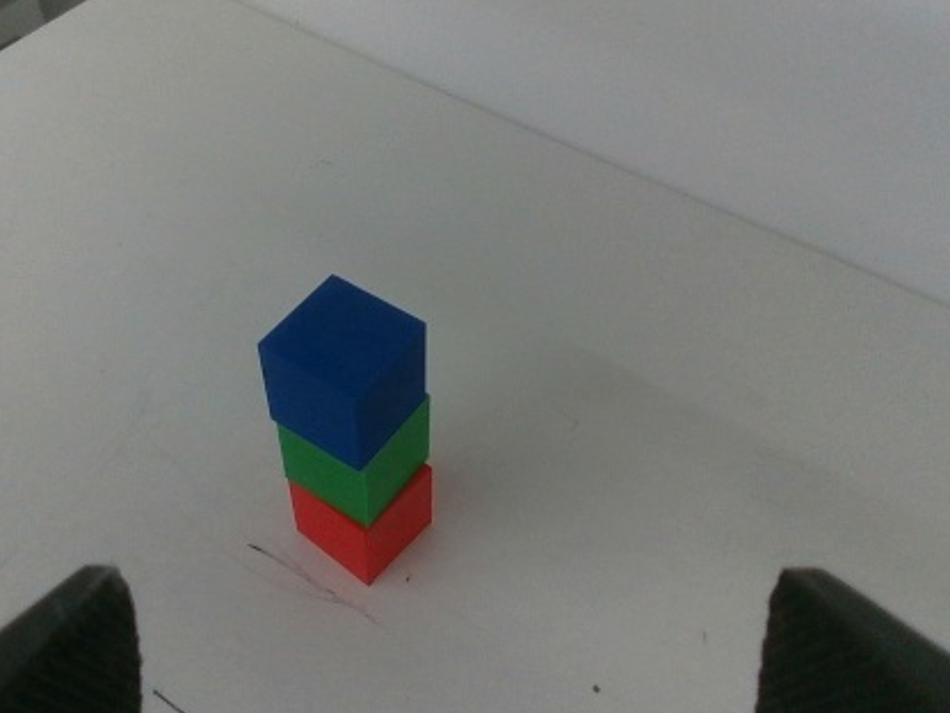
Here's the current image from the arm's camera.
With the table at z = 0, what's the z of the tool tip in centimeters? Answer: around 35.0 centimetres
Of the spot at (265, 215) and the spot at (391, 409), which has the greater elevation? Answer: the spot at (391, 409)
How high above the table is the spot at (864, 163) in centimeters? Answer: around 7.1 centimetres
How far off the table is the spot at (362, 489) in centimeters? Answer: around 8.0 centimetres
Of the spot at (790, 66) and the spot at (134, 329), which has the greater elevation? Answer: the spot at (790, 66)
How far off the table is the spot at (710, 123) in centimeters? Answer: around 5.8 centimetres
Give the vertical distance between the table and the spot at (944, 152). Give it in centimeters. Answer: around 9.7 centimetres
